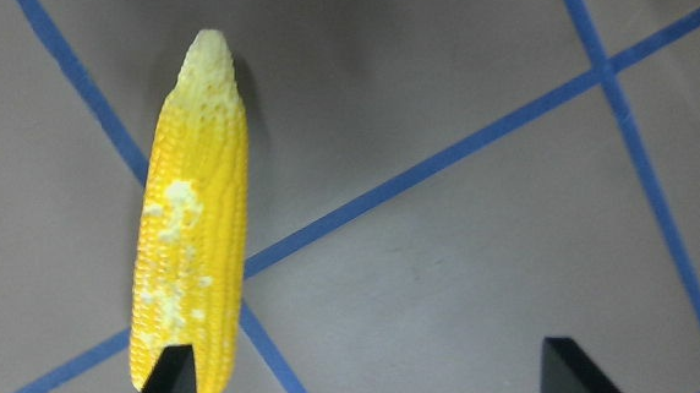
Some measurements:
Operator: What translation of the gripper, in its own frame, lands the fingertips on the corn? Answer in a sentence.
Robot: Shift 7.0cm left, 0.7cm up and 9.9cm forward.
